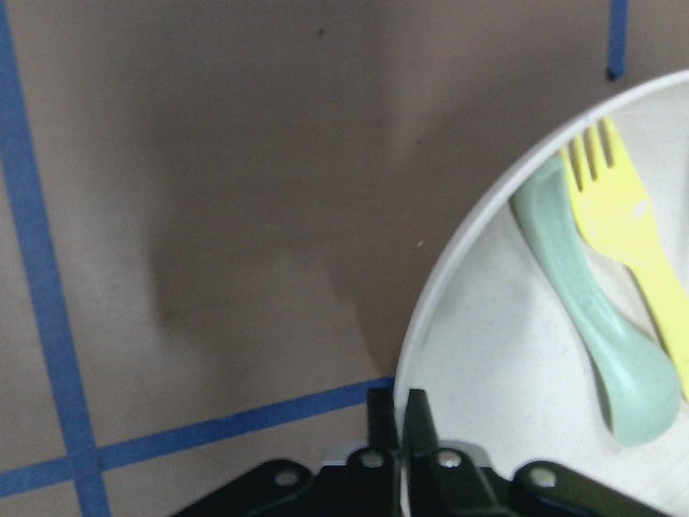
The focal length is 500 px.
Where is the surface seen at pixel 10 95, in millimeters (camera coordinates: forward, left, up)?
(164, 113, 53)

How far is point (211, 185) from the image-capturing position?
191 millimetres

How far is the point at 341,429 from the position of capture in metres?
0.231

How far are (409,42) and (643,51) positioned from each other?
0.124 meters

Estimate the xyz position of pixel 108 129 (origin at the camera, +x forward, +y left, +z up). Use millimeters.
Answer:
(176, 86, 45)

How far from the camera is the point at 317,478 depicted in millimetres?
104

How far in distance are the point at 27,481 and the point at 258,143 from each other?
157 mm

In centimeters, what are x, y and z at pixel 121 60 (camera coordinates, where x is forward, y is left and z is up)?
(17.3, 8.0, 6.8)

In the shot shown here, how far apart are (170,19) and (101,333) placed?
11.6cm

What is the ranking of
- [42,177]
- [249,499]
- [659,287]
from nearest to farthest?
[249,499], [42,177], [659,287]

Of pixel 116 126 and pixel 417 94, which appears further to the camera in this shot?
pixel 417 94

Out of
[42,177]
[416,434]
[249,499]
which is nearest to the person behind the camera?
[249,499]

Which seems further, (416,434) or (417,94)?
(417,94)

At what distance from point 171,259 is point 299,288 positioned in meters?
0.052

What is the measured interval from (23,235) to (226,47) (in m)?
0.097

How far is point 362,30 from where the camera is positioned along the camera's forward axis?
0.647 ft

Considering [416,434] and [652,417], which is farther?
[652,417]

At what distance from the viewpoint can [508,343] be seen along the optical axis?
0.190m

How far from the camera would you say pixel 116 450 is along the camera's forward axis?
0.200 m

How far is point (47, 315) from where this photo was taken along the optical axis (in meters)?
0.182

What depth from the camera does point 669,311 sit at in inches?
7.90

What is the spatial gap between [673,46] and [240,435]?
0.907ft

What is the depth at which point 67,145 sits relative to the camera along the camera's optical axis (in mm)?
173
